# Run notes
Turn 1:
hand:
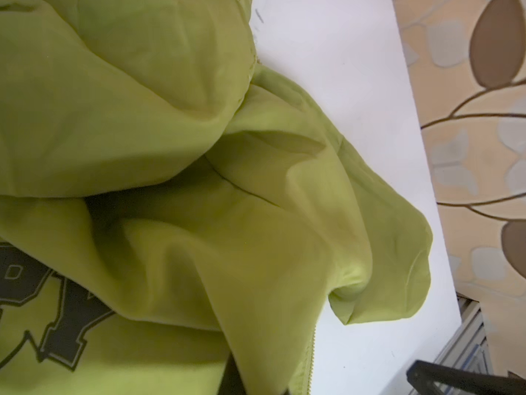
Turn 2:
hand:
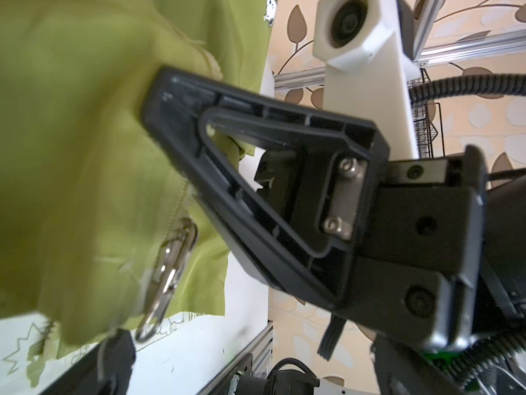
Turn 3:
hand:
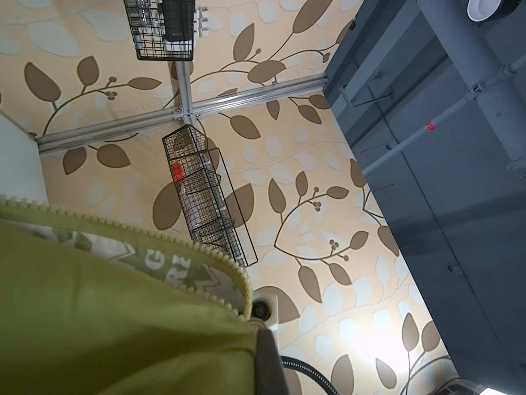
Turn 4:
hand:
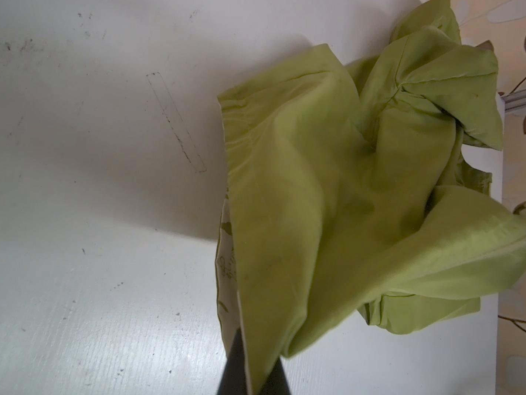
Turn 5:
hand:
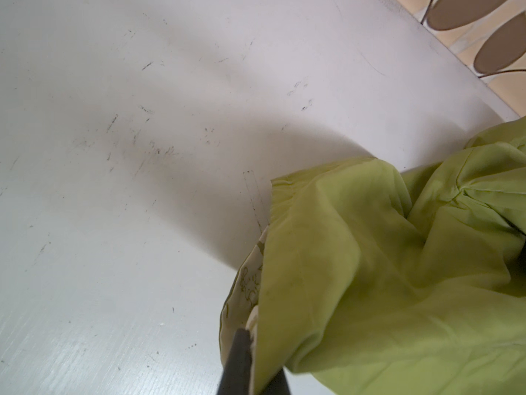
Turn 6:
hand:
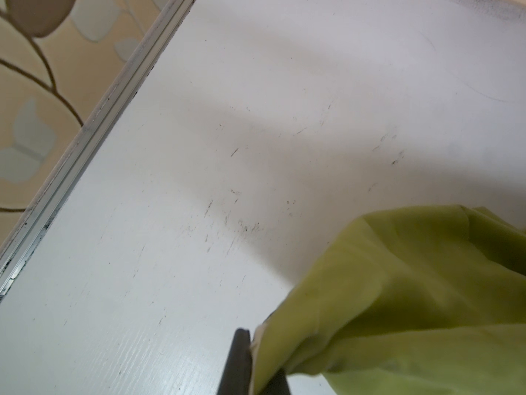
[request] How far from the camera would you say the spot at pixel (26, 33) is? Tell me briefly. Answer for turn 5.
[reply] Depth: 221 millimeters.
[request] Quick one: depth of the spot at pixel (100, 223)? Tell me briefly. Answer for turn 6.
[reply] 270 millimeters or so.
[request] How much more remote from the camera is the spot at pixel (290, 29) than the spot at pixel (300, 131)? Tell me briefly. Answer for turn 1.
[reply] My estimate is 81 millimeters.
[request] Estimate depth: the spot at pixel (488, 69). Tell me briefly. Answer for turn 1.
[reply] Somewhere near 353 millimeters.
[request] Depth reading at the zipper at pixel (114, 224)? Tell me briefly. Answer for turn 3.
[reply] 112 millimeters from the camera.
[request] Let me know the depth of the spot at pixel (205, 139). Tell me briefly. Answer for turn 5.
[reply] It's roughly 261 millimeters from the lens.
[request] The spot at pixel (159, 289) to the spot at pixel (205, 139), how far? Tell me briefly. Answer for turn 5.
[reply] It comes to 145 millimeters.
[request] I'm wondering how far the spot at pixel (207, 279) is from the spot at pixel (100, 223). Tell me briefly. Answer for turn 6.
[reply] That's roughly 138 millimeters.
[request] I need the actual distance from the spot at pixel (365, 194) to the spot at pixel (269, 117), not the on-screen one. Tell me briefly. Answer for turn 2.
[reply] About 53 millimeters.
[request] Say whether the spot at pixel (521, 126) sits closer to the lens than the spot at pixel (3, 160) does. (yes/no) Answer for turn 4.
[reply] no
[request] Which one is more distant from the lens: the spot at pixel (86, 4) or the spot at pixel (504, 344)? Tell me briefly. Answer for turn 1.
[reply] Looks like the spot at pixel (504, 344).
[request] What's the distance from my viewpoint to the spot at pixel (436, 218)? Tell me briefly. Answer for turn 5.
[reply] Around 291 millimeters.
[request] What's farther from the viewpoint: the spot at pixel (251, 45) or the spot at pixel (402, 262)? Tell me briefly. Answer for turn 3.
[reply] The spot at pixel (402, 262) sits farther back.
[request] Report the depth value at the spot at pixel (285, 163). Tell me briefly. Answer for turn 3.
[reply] I'd say 850 millimeters.
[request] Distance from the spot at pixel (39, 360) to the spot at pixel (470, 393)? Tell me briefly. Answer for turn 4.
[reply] Approximately 712 millimeters.
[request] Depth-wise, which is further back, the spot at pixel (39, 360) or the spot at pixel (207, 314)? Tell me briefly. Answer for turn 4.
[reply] The spot at pixel (207, 314), I'd say.
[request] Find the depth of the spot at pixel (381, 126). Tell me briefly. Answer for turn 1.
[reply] Estimated at 338 millimeters.
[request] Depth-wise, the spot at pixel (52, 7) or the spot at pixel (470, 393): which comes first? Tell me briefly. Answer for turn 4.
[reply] Going with the spot at pixel (52, 7).
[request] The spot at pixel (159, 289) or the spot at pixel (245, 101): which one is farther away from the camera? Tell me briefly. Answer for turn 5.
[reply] The spot at pixel (245, 101).
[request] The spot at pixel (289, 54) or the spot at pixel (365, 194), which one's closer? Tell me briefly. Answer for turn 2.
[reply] It looks like the spot at pixel (365, 194) is nearer.
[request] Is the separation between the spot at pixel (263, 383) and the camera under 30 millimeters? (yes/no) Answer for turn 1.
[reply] no
